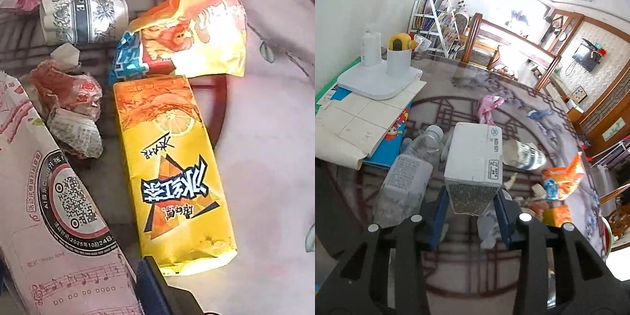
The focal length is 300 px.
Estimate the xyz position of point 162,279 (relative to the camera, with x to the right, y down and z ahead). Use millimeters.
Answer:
(3, 41, 97)

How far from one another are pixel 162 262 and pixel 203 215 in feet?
0.115

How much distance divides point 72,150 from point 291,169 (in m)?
0.169

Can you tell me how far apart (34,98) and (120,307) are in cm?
15.4

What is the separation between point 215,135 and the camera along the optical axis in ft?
0.782

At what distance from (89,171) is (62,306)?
5.46 inches

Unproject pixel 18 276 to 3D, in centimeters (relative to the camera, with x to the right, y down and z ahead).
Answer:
(-4.8, 4.2, 9.2)

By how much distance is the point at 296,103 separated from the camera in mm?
259

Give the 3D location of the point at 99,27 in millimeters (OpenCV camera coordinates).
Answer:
(-49, -126, 269)

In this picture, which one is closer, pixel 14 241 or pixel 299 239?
pixel 14 241

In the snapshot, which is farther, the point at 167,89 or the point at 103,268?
the point at 167,89

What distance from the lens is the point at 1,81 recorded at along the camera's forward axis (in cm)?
12.4

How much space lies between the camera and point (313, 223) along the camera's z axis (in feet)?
0.670

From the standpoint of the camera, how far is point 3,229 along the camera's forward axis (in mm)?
100

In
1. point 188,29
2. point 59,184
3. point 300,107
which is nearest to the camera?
point 59,184

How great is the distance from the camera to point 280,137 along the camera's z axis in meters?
0.240

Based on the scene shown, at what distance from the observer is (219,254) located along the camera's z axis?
15.8 cm

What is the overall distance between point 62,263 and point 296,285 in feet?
0.543

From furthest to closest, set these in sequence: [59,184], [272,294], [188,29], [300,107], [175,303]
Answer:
[300,107] → [188,29] → [272,294] → [59,184] → [175,303]

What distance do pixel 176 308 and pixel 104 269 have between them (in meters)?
0.032

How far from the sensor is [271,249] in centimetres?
19.5

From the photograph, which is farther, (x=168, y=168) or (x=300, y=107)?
(x=300, y=107)

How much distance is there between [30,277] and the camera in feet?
0.305
